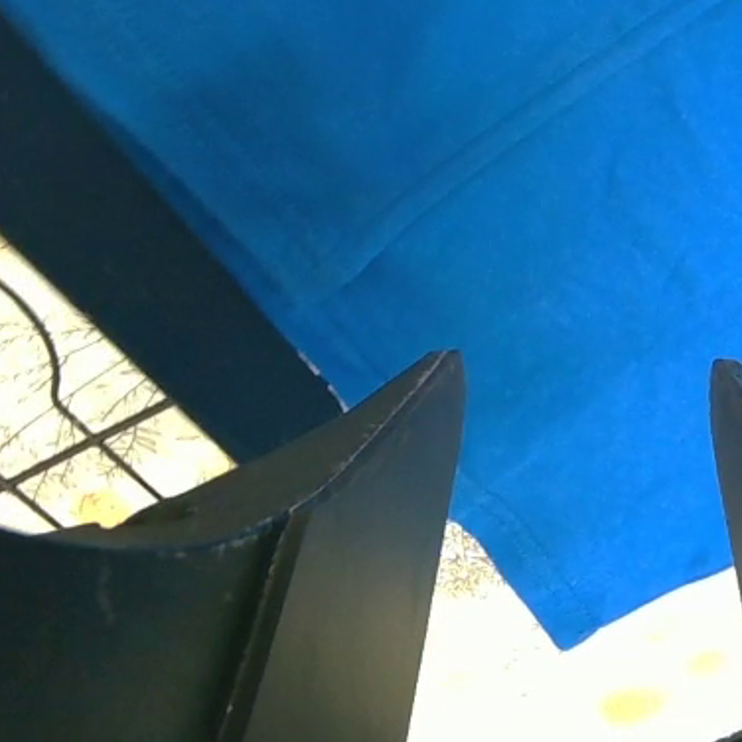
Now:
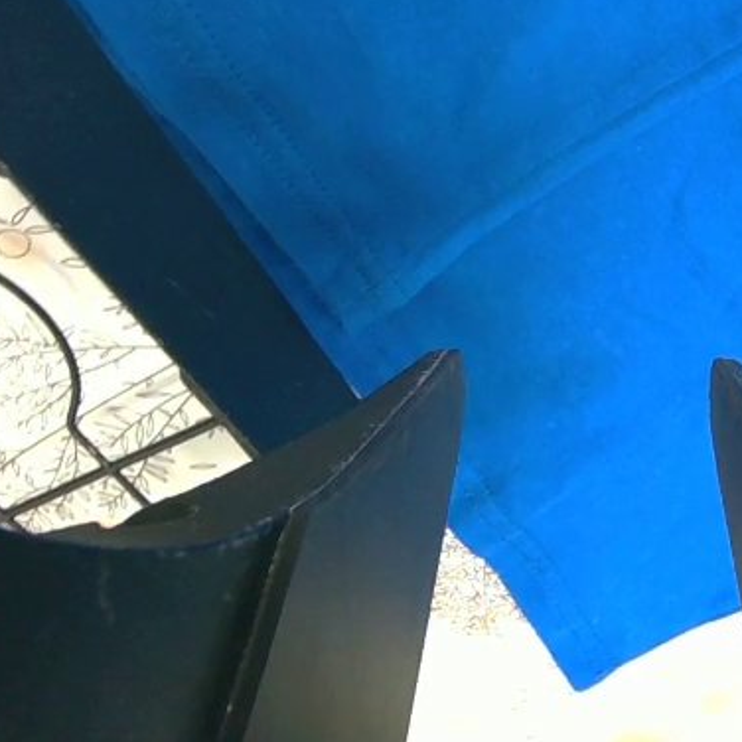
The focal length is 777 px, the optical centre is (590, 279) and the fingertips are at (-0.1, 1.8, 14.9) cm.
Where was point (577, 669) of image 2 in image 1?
[560, 629]
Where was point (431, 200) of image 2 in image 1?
[366, 181]
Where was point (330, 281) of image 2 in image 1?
[278, 261]
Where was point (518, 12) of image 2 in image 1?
out of view
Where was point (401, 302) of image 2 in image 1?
[348, 279]
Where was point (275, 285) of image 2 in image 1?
[225, 268]
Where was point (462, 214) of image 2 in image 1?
[397, 193]
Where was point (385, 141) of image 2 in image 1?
[317, 127]
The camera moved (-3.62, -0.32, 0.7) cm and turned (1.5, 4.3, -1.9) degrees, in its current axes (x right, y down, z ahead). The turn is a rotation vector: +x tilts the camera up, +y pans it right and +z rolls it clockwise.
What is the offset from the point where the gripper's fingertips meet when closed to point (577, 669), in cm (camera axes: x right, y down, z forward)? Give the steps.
In image 1: (560, 629)
Lens distortion: small
Corrected for the turn = (560, 629) rotated by (-1.5, -4.3, 1.9) degrees = (488, 654)
Shift in x = 488 - 577 = -89 px
Pixels from centre = 488 - 590 = -102 px
Depth = (focal length · move right - pixels from centre · move ahead) / shift = (777 · (-3.62) - (-102) · 0.7) / (-89) = (-2812.74 - (-71.4)) / (-89) = -2741.34 / (-89) = 30.8 cm
Right of the camera = (x - centre x) · depth / focal length = (577 - 590) · 30.8 / 777 = -0.5 cm
Down from the camera = (y - centre y) · depth / focal length = (669 - 279) · 30.8 / 777 = 15.5 cm
From the fingertips = (right, down, depth) - fingertips = (-0.5, 15.5, 30.8) - (-0.1, 1.8, 14.9) = (-0.4, 13.7, 15.9) cm
Would the fingertips close on that exact spot? no
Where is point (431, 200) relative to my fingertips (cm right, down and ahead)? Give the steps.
In image 1: (366, 181)
Lens distortion: small
Corrected for the turn = (366, 181) rotated by (-1.5, -4.3, 1.9) degrees = (305, 191)
Shift in x = 305 - 431 = -126 px
Pixels from centre = 305 - 590 = -285 px
Depth = (focal length · move right - pixels from centre · move ahead) / shift = (777 · (-3.62) - (-285) · 0.7) / (-126) = (-2812.74 - (-199.5)) / (-126) = -2613.24 / (-126) = 20.7 cm
Right of the camera = (x - centre x) · depth / focal length = (431 - 590) · 20.7 / 777 = -4.2 cm
Down from the camera = (y - centre y) · depth / focal length = (200 - 279) · 20.7 / 777 = -2.1 cm
From the fingertips = (right, down, depth) - fingertips = (-4.2, -2.1, 20.7) - (-0.1, 1.8, 14.9) = (-4.1, -3.9, 5.8) cm
Would the fingertips close on that exact spot? no
